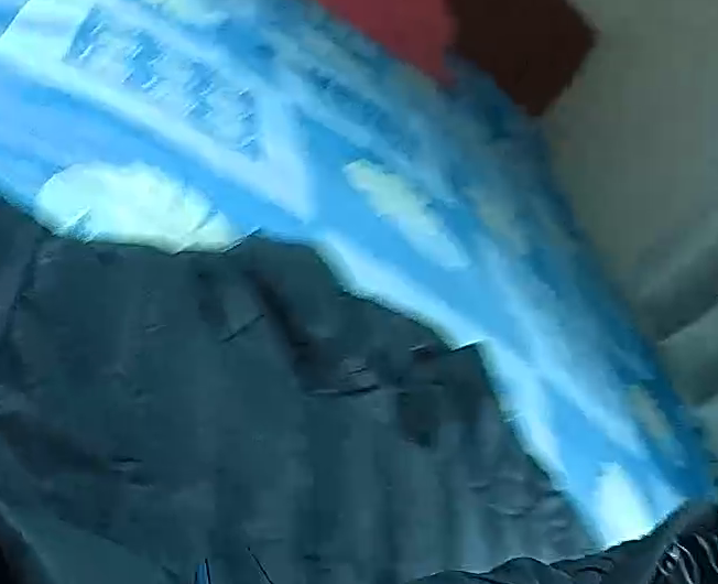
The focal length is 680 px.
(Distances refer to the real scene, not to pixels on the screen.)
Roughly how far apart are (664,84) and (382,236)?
1.230 meters

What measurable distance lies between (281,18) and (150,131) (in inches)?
21.50

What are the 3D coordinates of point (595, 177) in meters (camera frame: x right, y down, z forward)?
(0.560, -0.277, 1.496)

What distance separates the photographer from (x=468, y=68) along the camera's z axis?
1636 mm

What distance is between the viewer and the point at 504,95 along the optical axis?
1.735 m

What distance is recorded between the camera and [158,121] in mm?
434

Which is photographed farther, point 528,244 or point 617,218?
point 617,218

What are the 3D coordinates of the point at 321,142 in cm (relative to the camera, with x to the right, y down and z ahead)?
(-3.0, -13.9, 62.1)

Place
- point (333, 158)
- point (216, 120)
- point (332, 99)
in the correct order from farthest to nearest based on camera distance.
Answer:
1. point (332, 99)
2. point (333, 158)
3. point (216, 120)

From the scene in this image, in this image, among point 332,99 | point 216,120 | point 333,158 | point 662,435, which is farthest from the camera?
point 662,435

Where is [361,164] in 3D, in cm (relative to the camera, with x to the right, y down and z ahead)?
(0.7, -12.5, 65.9)

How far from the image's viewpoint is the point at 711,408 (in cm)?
87.3

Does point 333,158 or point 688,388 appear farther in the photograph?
point 688,388

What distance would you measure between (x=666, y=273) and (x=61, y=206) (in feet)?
3.498

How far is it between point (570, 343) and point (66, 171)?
25.00 inches

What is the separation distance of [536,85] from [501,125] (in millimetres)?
341

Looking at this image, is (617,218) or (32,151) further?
(617,218)

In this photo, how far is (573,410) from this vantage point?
2.149 feet

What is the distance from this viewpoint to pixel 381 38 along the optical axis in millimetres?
1227

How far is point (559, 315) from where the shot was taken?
83.1 centimetres

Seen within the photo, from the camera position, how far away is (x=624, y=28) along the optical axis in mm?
1680

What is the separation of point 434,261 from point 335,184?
117mm

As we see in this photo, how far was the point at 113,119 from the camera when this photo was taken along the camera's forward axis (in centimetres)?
40.0
